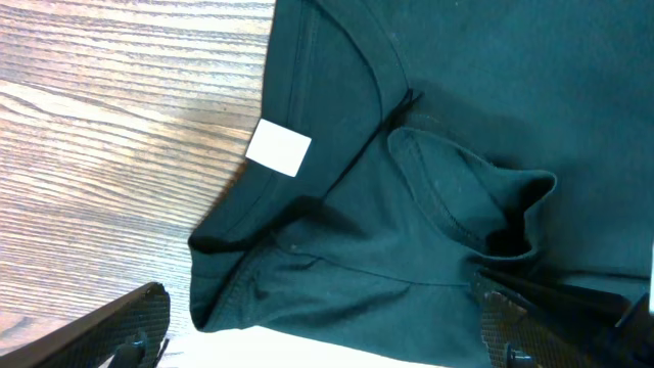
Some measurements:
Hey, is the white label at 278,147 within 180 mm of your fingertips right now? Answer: Yes
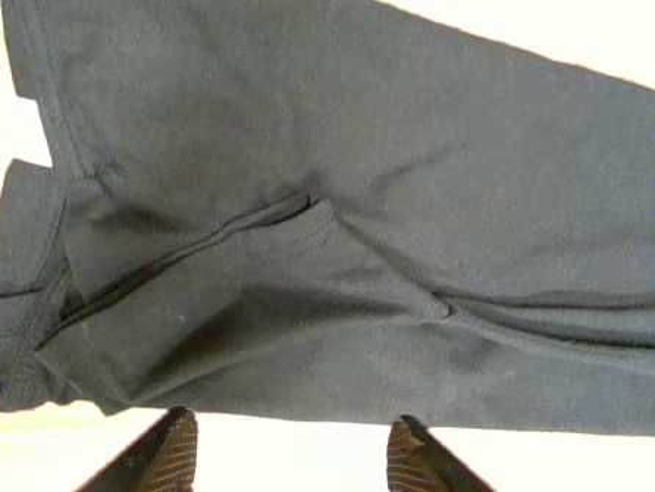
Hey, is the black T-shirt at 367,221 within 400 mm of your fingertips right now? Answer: Yes
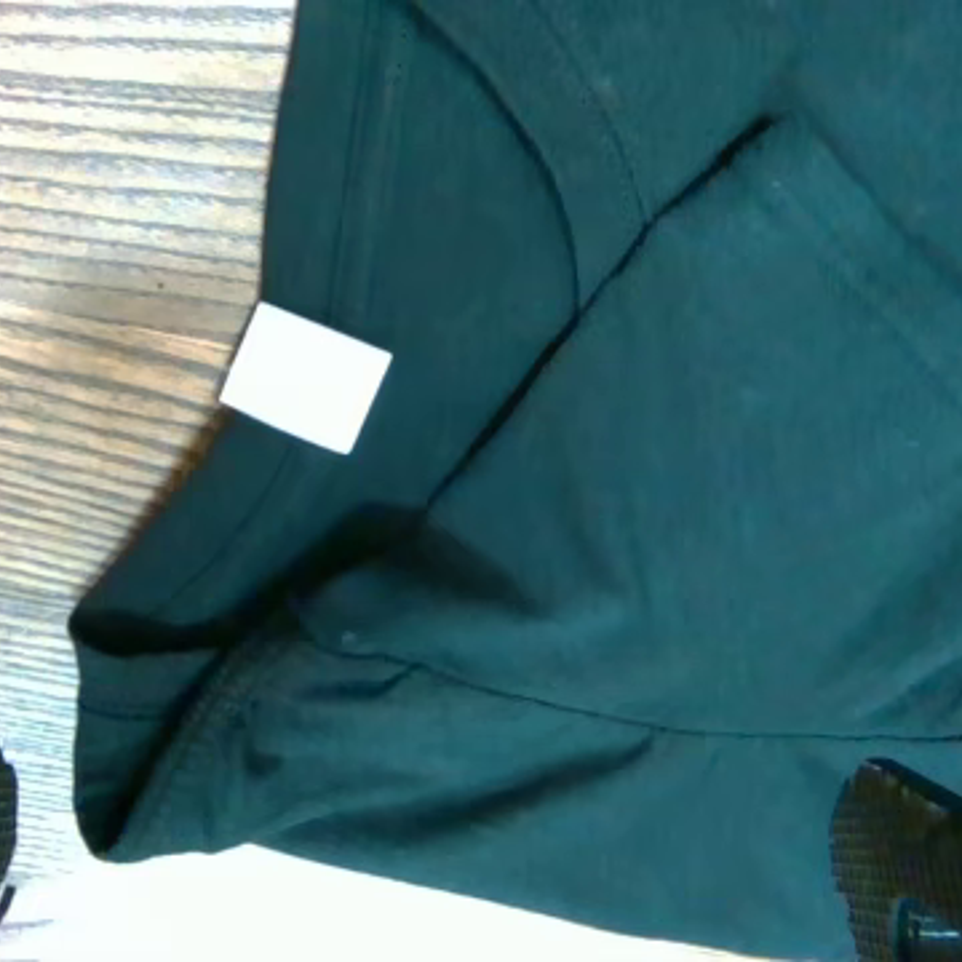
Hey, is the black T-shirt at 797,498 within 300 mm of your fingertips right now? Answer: Yes
